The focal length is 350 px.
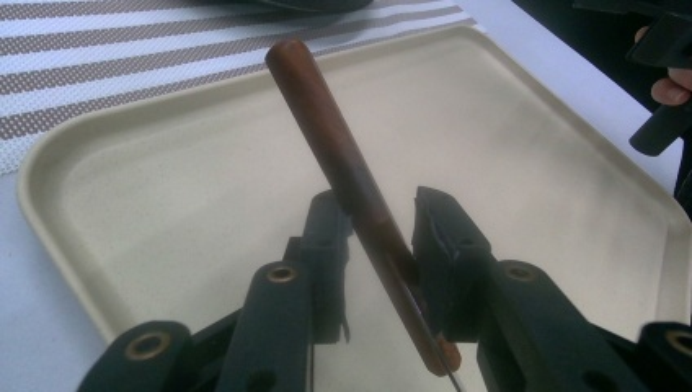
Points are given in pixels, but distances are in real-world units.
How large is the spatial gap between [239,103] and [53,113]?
7.7 centimetres

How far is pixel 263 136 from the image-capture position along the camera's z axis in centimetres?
17.8

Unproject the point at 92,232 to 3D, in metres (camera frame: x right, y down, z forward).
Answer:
(-0.088, 0.013, 0.123)

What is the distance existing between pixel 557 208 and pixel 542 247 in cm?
4.8

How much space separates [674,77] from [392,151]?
21.1 centimetres

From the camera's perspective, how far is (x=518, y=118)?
0.986 feet

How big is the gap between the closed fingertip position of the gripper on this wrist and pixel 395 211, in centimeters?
7.5

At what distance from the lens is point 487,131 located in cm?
26.8

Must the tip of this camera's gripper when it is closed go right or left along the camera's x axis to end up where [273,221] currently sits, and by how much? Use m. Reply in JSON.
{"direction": "left", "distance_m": 0.042}

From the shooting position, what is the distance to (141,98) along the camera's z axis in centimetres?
16.4

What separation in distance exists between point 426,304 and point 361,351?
5.9 centimetres

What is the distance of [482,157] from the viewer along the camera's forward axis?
0.807 ft

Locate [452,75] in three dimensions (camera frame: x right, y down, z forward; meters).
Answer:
(0.091, -0.100, 0.296)

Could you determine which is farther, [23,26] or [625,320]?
[625,320]

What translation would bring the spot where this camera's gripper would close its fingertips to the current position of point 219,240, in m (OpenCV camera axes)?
(-0.060, 0.011, 0.027)

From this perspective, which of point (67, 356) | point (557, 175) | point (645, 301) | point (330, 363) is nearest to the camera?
point (67, 356)

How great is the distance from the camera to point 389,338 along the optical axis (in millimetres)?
145

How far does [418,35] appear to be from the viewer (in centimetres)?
28.8

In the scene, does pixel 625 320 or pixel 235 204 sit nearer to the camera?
pixel 235 204

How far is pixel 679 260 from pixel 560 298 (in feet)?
0.952

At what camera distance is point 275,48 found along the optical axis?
7.8cm

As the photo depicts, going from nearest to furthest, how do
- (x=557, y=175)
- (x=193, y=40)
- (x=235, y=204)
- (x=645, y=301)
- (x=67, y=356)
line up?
(x=67, y=356)
(x=235, y=204)
(x=193, y=40)
(x=645, y=301)
(x=557, y=175)

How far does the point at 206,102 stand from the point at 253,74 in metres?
0.030

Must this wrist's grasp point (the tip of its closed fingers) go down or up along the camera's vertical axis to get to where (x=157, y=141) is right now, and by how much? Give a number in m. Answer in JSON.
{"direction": "up", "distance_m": 0.030}

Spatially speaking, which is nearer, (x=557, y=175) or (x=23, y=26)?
(x=23, y=26)

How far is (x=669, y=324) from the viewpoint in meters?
0.061

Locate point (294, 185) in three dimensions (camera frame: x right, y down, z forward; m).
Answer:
(-0.024, -0.005, 0.169)
